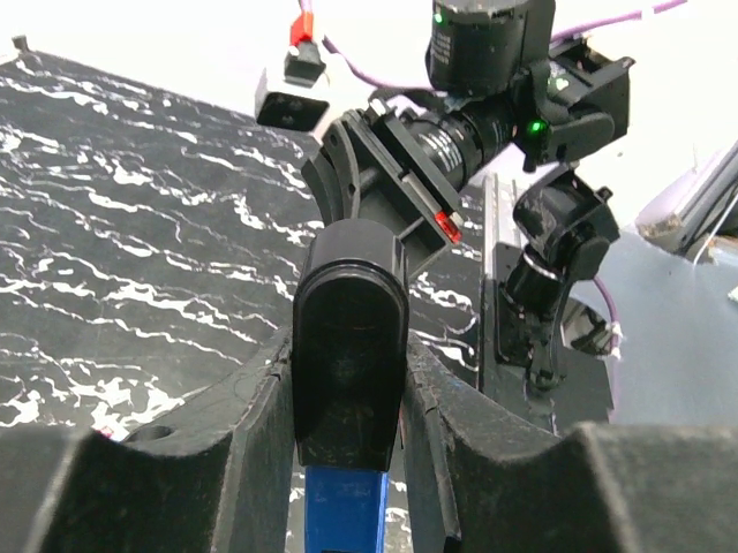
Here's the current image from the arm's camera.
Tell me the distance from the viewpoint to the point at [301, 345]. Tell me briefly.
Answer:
Depth: 0.115 metres.
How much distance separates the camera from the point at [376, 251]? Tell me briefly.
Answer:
It's about 0.113 metres away.
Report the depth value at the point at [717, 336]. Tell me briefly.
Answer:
I'd estimate 0.598 metres.
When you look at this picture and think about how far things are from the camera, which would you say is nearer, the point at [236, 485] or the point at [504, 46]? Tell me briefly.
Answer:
Looks like the point at [236, 485].
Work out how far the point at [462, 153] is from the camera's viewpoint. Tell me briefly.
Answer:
The camera is 0.322 metres from the point at [462, 153].
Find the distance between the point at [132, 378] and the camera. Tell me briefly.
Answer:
Depth: 0.364 metres.
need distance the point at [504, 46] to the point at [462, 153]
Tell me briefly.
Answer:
Close to 0.066 metres.
